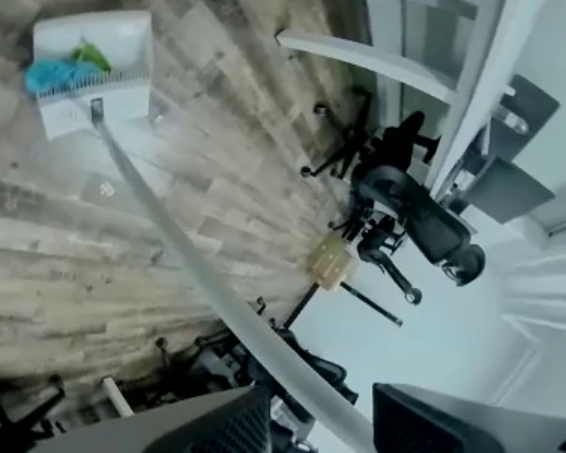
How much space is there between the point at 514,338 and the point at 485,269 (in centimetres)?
99.9

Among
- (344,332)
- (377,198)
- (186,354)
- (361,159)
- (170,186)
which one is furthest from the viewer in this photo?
(344,332)

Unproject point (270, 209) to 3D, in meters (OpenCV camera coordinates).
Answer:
(-0.076, -0.108, 1.445)

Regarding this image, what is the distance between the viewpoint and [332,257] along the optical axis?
2322 millimetres

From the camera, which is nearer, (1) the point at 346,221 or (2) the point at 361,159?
(2) the point at 361,159

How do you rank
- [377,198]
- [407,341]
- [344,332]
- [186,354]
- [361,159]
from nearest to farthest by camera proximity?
[377,198], [361,159], [186,354], [407,341], [344,332]

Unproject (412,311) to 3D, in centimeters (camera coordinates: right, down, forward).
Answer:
(157.0, 101.2, 233.0)

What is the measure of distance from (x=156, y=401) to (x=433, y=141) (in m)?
2.359

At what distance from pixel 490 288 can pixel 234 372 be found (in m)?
2.995

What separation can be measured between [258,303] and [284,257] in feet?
1.630

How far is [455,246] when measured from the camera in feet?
2.871

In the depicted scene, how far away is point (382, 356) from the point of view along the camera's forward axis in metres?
2.327

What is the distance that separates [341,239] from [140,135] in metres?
2.034

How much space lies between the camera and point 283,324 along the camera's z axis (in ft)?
9.836

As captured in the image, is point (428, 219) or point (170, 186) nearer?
point (170, 186)

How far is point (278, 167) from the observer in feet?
4.192

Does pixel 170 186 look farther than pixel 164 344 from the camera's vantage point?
No

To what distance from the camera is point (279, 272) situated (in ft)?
6.735

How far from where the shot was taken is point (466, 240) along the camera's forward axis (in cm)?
79.2

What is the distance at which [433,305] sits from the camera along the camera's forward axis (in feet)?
7.336

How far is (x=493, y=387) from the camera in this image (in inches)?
61.38

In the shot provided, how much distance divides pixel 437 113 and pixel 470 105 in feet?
4.644

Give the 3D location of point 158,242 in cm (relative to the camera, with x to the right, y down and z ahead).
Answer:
(-53.5, 5.2, 95.0)
